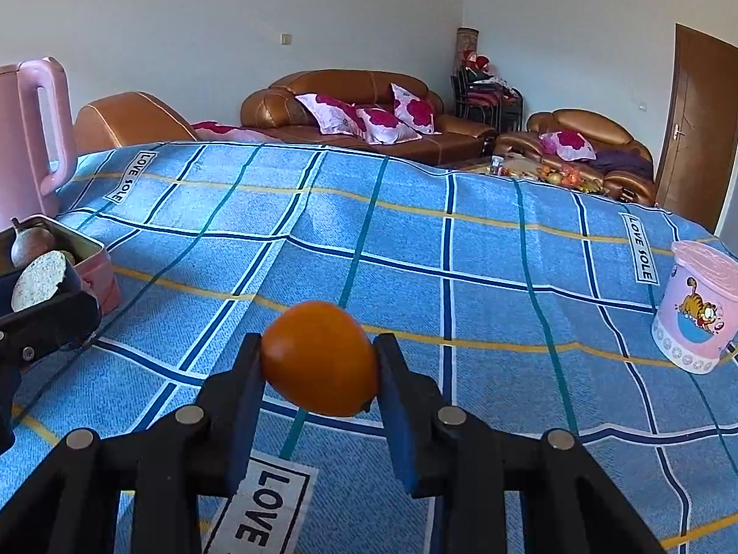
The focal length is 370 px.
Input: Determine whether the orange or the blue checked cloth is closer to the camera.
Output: orange
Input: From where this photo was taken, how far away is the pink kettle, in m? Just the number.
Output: 0.315
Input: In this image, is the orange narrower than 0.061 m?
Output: Yes
